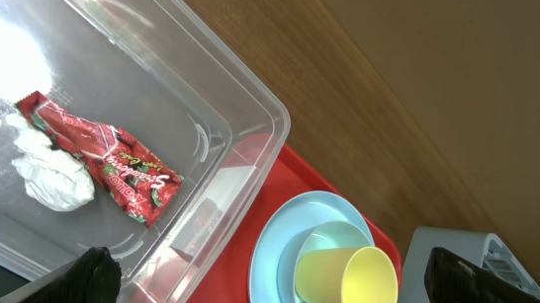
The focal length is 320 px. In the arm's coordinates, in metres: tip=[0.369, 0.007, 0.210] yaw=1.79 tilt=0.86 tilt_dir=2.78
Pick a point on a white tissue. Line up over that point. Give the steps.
White tissue: at (59, 185)
Spot straight below the gripper: (132, 238)
Gap right in the picture ≈ -0.058 m
Gap up in the picture ≈ 0.038 m
Picture right, in the arm's axes = (cos(yaw), sin(yaw)) = (cos(1.79), sin(1.79)) = (-0.217, 0.976)
Picture up, in the arm's axes = (-sin(yaw), cos(yaw)) = (-0.976, -0.217)
Move = gap right · picture right + gap up · picture up = -0.058 · (-0.217, 0.976) + 0.038 · (-0.976, -0.217) = (-0.025, -0.065) m
New position = tip + move = (0.369, 0.007) + (-0.025, -0.065) = (0.344, -0.058) m
Length of the move = √((-0.025)² + (-0.065)²) = 0.070 m
Lined up already (within 0.02 m)? 0.070 ≥ 0.02, so no
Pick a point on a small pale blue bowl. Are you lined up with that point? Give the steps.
Small pale blue bowl: at (336, 234)
Spot straight below the gripper: (132, 238)
Gap right in the picture ≈ 0.204 m
Gap up in the picture ≈ 0.004 m
Picture right, in the arm's axes = (cos(yaw), sin(yaw)) = (cos(1.79), sin(1.79)) = (-0.217, 0.976)
Picture up, in the arm's axes = (-sin(yaw), cos(yaw)) = (-0.976, -0.217)
Move = gap right · picture right + gap up · picture up = 0.204 · (-0.217, 0.976) + 0.004 · (-0.976, -0.217) = (-0.048, 0.198) m
New position = tip + move = (0.369, 0.007) + (-0.048, 0.198) = (0.321, 0.205) m
Length of the move = √((-0.048)² + 0.198²) = 0.204 m
Lined up (within 0.02 m)? 0.204 ≥ 0.02, so no
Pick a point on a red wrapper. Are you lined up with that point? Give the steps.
Red wrapper: at (140, 183)
Spot straight below the gripper: (132, 238)
Gap right in the picture ≈ 0.000 m
Gap up in the picture ≈ 0.046 m
Picture right, in the arm's axes = (cos(yaw), sin(yaw)) = (cos(1.79), sin(1.79)) = (-0.217, 0.976)
Picture up, in the arm's axes = (-sin(yaw), cos(yaw)) = (-0.976, -0.217)
Move = gap right · picture right + gap up · picture up = 0.000 · (-0.217, 0.976) + 0.046 · (-0.976, -0.217) = (-0.045, -0.010) m
New position = tip + move = (0.369, 0.007) + (-0.045, -0.010) = (0.324, -0.003) m
Length of the move = √((-0.045)² + (-0.010)²) = 0.046 m
Lined up (within 0.02 m)? 0.046 ≥ 0.02, so no
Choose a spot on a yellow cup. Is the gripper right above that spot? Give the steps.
Yellow cup: at (345, 276)
Spot straight below the gripper: (132, 238)
Gap right in the picture ≈ 0.177 m
Gap up in the picture ≈ -0.033 m
Picture right, in the arm's axes = (cos(yaw), sin(yaw)) = (cos(1.79), sin(1.79)) = (-0.217, 0.976)
Picture up, in the arm's axes = (-sin(yaw), cos(yaw)) = (-0.976, -0.217)
Move = gap right · picture right + gap up · picture up = 0.177 · (-0.217, 0.976) + (-0.033) · (-0.976, -0.217) = (-0.006, 0.180) m
New position = tip + move = (0.369, 0.007) + (-0.006, 0.180) = (0.363, 0.187) m
Length of the move = √((-0.006)² + 0.180²) = 0.180 m
Lined up (within 0.02 m)? 0.180 ≥ 0.02, so no
